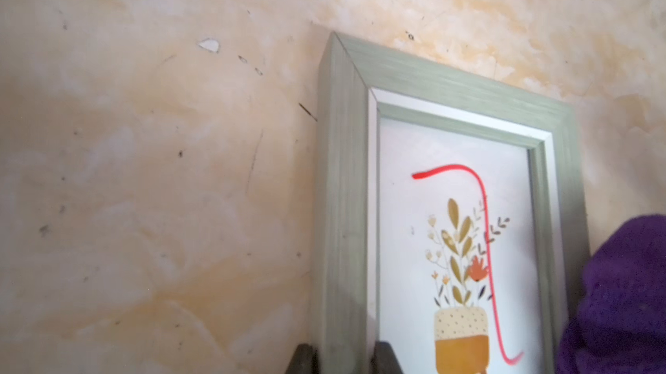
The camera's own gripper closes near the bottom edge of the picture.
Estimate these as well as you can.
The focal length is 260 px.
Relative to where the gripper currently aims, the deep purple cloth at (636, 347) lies 10.9 centimeters to the right and 0.2 centimeters up.
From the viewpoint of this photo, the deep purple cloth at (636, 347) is 9.6 centimeters away.
